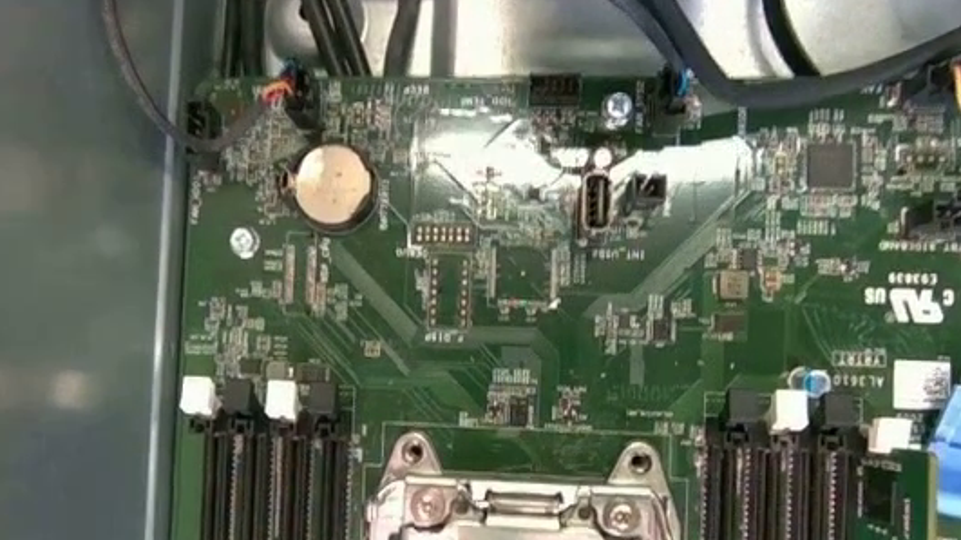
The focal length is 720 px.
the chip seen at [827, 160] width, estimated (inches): 0.5
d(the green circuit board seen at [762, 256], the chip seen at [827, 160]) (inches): 1.1
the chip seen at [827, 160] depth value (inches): 6.9
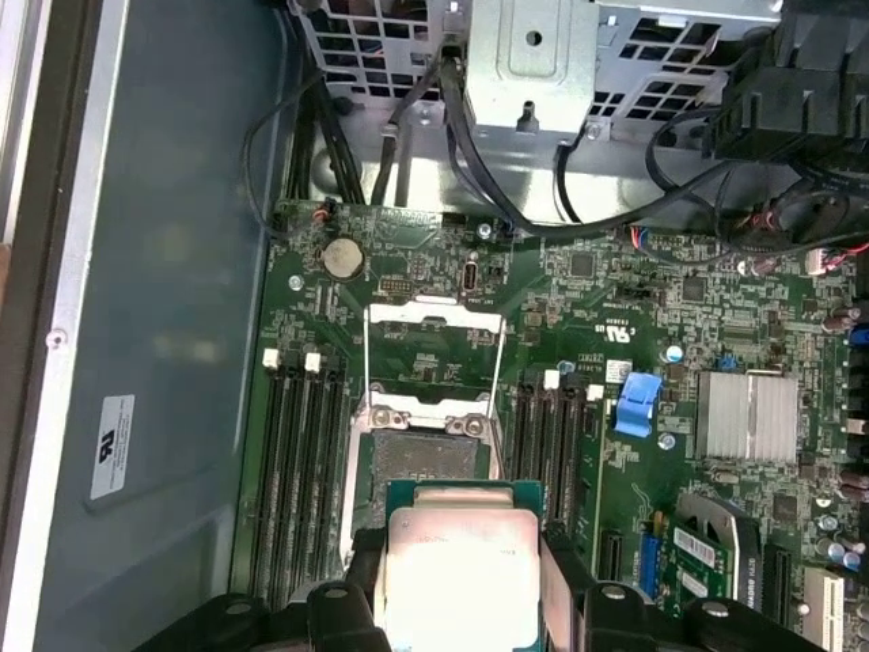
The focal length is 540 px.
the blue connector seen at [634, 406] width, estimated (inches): 0.7
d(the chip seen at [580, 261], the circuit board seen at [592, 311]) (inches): 1.0
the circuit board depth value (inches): 10.9
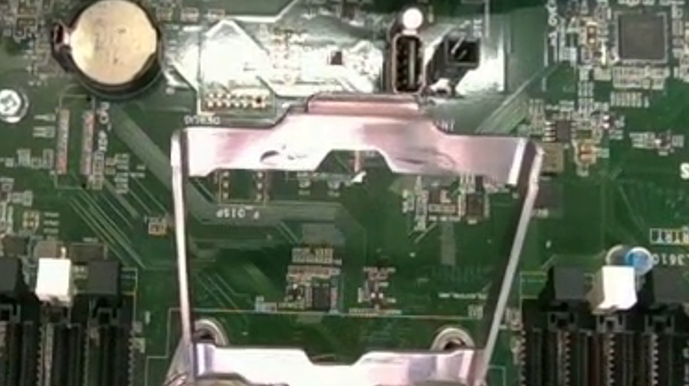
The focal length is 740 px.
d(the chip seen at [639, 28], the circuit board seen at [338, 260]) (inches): 3.5
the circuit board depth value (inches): 6.5
